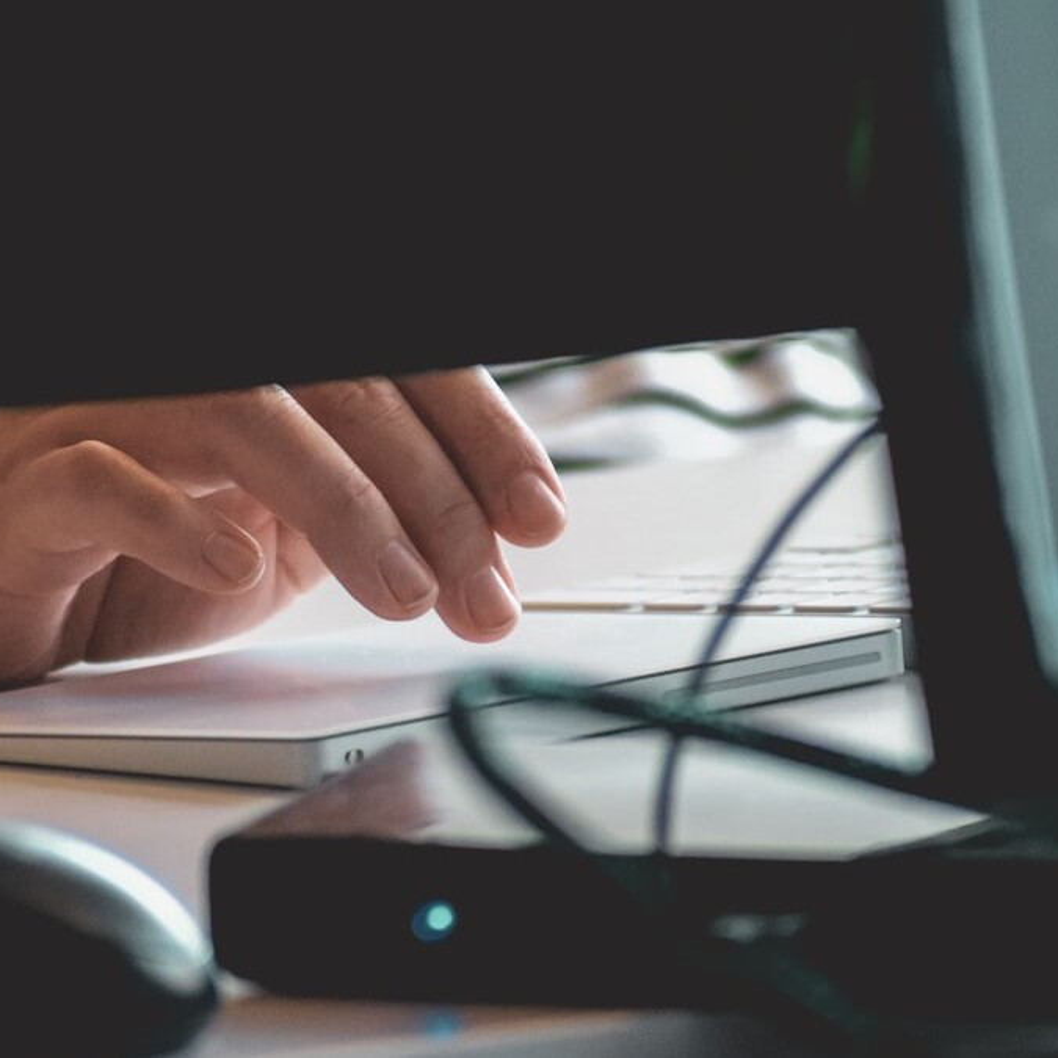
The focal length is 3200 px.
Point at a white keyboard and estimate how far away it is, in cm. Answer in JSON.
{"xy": [771, 591], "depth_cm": 85.7}
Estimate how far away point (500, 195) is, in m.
0.646
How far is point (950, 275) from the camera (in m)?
0.548
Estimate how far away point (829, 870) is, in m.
0.559
